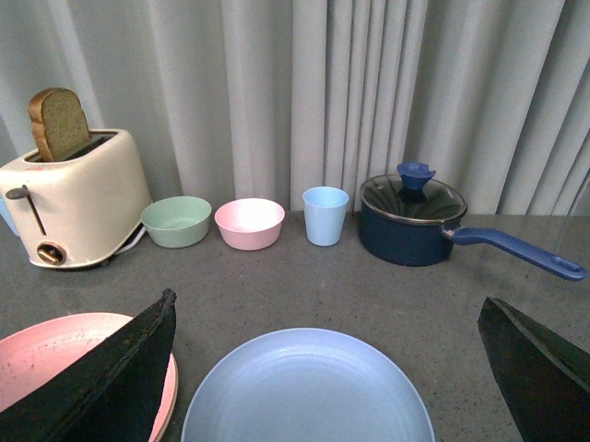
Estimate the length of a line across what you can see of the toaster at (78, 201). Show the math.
Real size ≈ 21.0 cm
Edges: (14, 224), (145, 179)
Apparent size = sqrt((145 - 14)^2 + (224 - 179)^2) = 139 px
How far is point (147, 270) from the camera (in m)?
0.56
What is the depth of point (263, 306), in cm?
49.3
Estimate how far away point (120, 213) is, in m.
0.58
